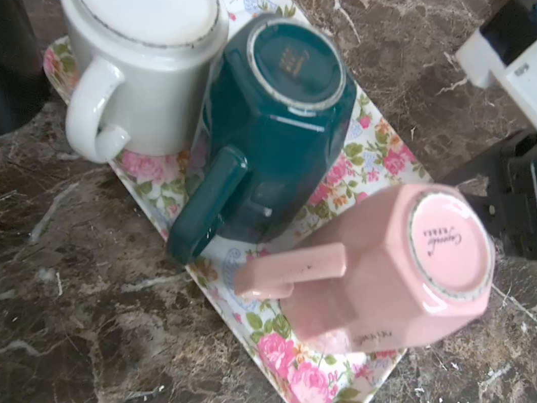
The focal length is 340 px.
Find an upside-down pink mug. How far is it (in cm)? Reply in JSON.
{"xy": [383, 272], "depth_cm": 14.5}
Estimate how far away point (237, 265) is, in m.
0.231
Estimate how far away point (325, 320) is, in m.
0.192
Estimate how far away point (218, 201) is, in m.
0.164
